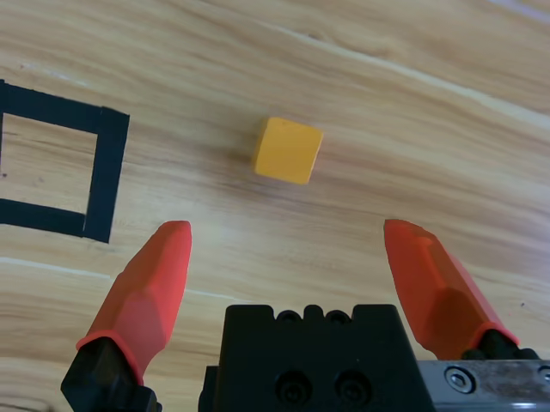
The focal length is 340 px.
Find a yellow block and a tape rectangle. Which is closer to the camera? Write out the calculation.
Yellow block: at (288, 150), depth ≈ 22.5 cm
Tape rectangle: at (106, 172), depth ≈ 25.2 cm
Depths: 22.5 < 25.2
Closer: yellow block
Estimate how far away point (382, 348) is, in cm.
7.1
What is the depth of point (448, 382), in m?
0.07
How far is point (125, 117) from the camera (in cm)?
24.3
